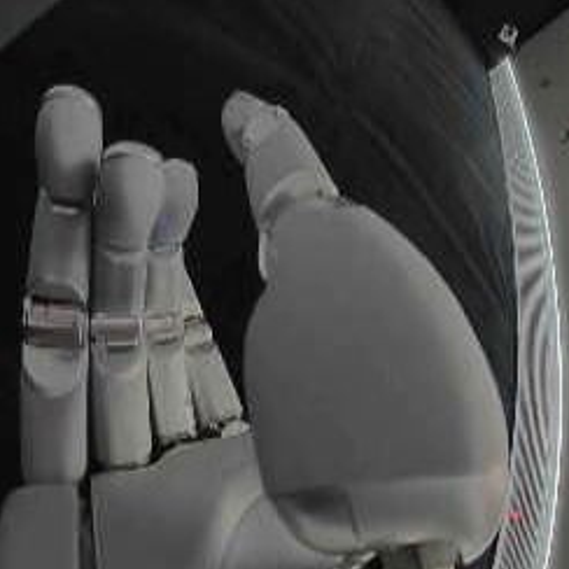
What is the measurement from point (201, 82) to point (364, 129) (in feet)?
2.097

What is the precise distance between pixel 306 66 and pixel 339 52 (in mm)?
230

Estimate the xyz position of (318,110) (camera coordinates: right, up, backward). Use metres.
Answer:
(0.118, 0.453, -0.971)

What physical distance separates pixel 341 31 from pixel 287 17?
293mm

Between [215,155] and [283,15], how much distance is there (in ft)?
1.925

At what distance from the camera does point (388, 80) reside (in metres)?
1.271

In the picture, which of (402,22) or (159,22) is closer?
(159,22)

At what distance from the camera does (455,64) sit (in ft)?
6.207

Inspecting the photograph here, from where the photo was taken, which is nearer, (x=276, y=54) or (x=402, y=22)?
(x=276, y=54)

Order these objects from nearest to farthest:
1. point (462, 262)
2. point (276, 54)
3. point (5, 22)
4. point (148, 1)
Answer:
point (5, 22) → point (148, 1) → point (276, 54) → point (462, 262)

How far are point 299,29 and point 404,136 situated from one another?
1.917ft

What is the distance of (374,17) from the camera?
1.319 metres

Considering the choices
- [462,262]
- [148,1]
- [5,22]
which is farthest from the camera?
[462,262]

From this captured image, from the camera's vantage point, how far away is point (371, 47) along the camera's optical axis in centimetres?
124.3

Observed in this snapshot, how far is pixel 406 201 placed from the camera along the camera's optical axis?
3.915 feet

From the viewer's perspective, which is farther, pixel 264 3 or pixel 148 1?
pixel 264 3

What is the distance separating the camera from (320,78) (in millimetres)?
1008

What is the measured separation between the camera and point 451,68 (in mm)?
1799

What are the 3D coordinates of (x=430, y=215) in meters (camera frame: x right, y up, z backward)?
(0.637, 0.229, -1.289)

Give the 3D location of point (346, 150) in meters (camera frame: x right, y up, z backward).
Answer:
(0.214, 0.359, -1.022)

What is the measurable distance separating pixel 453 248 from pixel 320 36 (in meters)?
0.958

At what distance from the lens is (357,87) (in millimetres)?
1125

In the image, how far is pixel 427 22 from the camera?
173.6 cm
